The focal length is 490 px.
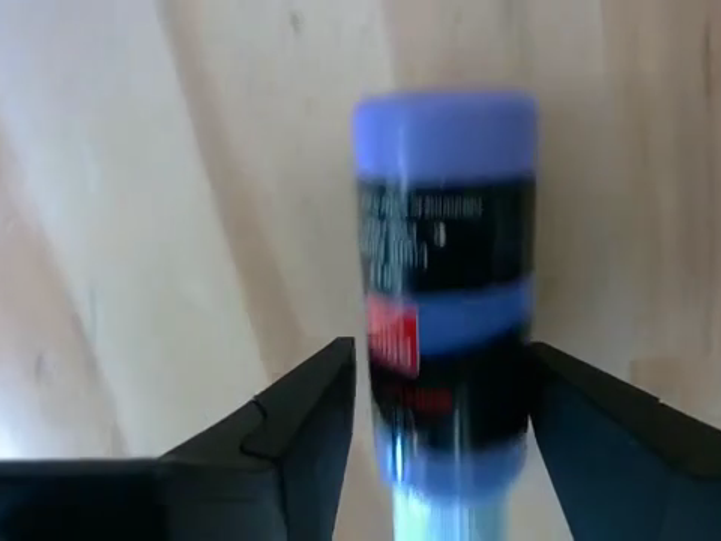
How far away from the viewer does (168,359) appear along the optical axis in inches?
5.05

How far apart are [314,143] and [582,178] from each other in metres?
0.060

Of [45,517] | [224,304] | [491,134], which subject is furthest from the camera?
[224,304]

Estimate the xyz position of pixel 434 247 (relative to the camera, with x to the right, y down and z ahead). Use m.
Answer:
(0.013, -0.004, 0.081)

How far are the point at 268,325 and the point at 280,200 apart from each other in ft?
0.102

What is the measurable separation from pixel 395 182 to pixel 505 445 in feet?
0.175

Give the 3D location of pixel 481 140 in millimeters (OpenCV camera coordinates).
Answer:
(20, -21, 78)

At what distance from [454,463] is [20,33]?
0.127 meters

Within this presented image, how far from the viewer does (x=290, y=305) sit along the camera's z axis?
120mm

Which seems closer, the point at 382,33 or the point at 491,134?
the point at 491,134

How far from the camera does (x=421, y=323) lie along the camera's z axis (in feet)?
0.276

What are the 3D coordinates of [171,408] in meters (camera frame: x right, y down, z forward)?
(-0.050, 0.036, 0.132)

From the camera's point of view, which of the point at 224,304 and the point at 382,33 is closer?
the point at 382,33

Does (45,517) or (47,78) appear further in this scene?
(47,78)

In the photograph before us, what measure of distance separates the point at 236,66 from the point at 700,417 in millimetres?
139

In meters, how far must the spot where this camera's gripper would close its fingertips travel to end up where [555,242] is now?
0.037

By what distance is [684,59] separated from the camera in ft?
0.313

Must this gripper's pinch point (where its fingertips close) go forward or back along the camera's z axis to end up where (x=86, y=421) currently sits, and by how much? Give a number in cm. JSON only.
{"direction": "forward", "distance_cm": 2.8}

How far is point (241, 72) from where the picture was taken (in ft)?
0.351

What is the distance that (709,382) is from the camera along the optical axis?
11.3cm

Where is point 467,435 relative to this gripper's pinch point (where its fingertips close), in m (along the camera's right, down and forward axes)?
(0.001, 0.010, -0.021)

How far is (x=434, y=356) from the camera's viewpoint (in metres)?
0.085

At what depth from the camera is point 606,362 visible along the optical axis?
11.5cm

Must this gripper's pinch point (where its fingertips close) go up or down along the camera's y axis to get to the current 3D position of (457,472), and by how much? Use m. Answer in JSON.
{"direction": "down", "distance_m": 0.017}

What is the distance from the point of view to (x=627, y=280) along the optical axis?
109mm

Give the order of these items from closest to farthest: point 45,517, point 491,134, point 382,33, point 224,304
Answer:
point 45,517 → point 491,134 → point 382,33 → point 224,304

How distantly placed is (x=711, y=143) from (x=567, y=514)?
8.2cm
